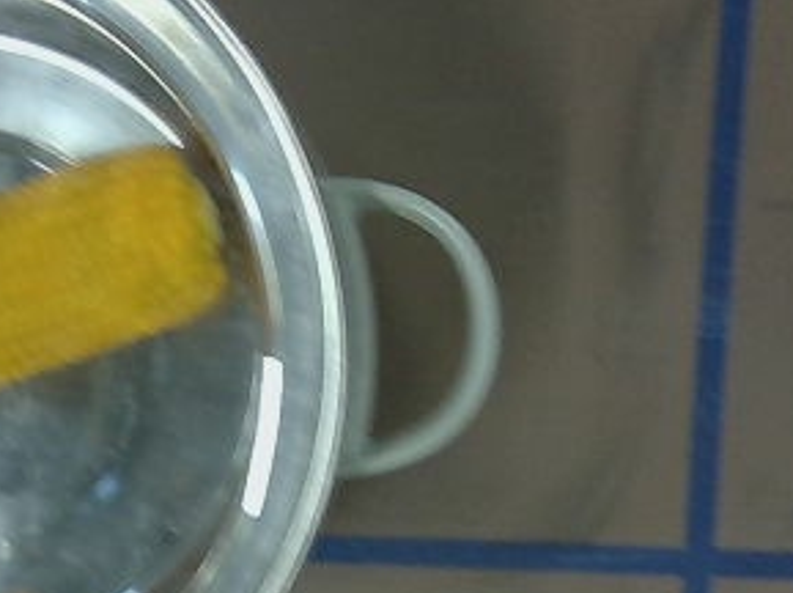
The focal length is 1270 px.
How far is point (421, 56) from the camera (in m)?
0.403
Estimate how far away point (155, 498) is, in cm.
35.3
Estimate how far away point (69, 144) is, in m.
0.337
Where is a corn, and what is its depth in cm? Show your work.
Position in the image: (83, 262)
Edge pixels: (33, 183), (97, 355)
Size in pixels = √((97 − 33)² + (355 − 183)²) = 184 px
Physical size ≈ 4.8 cm
Distance = focal length × physical size ÷ size in pixels = 1270 × 4.8 ÷ 184 = 33.1 cm
